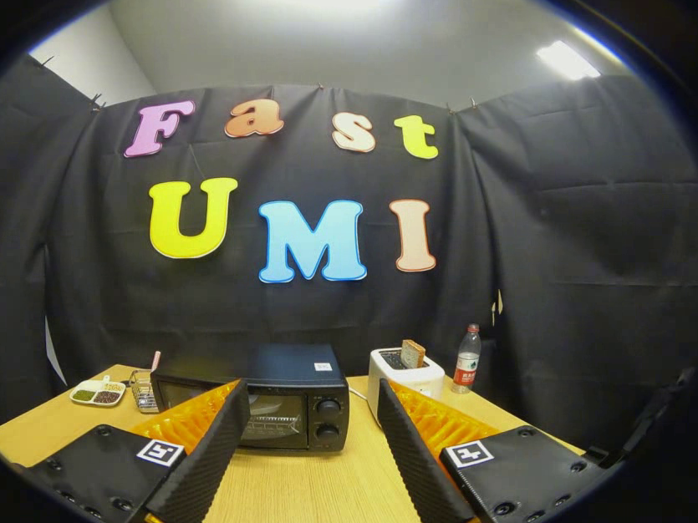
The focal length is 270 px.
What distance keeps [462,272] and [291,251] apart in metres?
0.67

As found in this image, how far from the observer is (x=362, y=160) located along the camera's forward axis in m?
1.05

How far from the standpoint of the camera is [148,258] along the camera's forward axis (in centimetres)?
80.0

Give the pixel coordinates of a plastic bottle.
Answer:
[466, 359]

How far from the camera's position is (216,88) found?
957 mm

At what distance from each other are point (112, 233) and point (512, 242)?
153.3 centimetres

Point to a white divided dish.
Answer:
(98,393)

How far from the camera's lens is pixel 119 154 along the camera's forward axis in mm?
805

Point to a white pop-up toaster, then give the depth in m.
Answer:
(404, 374), 0.479 m

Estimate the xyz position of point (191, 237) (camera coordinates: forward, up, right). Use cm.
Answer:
(85.0, 10.6, -54.8)

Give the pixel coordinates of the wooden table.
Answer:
(298, 495)

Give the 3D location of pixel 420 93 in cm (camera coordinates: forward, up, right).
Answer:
(120.0, 106.6, 41.7)

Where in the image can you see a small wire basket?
(143, 388)

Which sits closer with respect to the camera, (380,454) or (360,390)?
(380,454)

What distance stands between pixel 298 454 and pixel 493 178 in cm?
122.9

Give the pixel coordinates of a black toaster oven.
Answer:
[281,398]

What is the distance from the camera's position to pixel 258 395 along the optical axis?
335 millimetres

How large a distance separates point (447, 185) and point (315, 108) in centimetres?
69.8

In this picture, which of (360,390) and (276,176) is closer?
(360,390)

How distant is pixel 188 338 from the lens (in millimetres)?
802

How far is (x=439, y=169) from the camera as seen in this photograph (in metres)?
1.12

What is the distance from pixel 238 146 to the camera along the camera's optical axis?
3.091 ft
